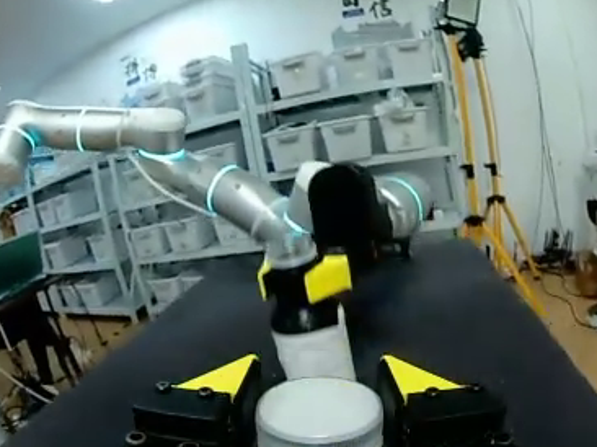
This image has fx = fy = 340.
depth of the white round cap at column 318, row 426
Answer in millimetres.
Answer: 85 millimetres
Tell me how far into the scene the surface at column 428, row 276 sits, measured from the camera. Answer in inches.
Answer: 25 inches
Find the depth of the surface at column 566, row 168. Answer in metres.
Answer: 1.90 metres
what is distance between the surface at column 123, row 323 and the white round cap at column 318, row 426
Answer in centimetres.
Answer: 281 centimetres
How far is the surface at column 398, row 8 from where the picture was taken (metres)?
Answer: 2.03 metres
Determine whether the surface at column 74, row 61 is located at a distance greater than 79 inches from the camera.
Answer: yes
